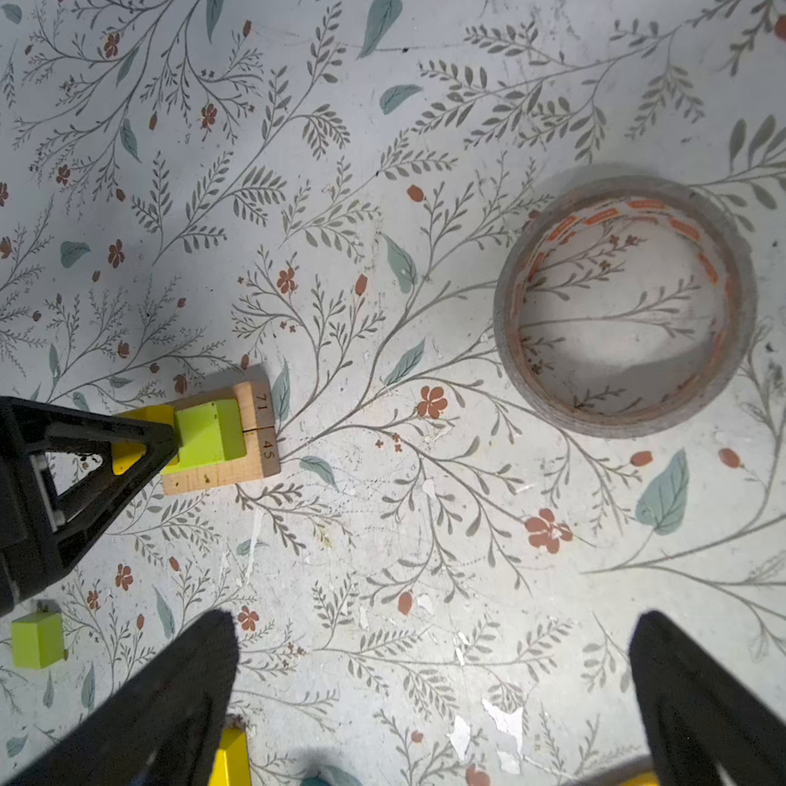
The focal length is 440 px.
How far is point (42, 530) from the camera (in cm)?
15.4
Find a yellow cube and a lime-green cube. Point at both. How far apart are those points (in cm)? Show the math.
Yellow cube: pixel (232, 754), depth ≈ 24.5 cm
Lime-green cube: pixel (40, 629), depth ≈ 30.2 cm
Gap across the image ≈ 16.2 cm
Depth gap = 30.2 - 24.5 = 5.7 cm
Distance = sqrt(gap across the image^2 + depth gap^2) = sqrt(16.2^2 + 5.7^2) = 17.2 cm
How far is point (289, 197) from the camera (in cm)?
24.6
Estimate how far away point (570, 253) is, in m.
0.192
